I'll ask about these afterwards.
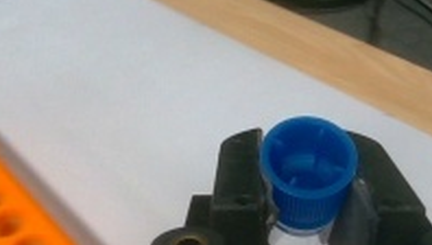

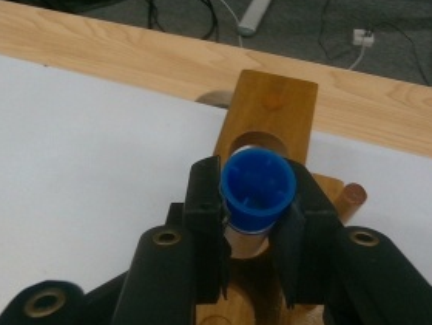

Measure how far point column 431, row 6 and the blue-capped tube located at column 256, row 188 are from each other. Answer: 171 cm.
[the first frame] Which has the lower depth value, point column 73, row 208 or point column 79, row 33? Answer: Point column 73, row 208.
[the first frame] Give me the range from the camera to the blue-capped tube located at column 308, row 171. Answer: 10 cm.
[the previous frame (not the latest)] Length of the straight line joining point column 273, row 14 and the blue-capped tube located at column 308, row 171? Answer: 43 cm.
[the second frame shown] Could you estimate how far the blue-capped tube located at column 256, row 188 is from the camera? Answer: 10 cm.
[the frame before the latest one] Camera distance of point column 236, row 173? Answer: 8 cm.
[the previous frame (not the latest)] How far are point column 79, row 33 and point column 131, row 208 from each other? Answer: 22 cm.
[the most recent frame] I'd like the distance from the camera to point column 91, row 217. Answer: 21 cm.
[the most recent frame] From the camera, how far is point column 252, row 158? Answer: 9 cm.
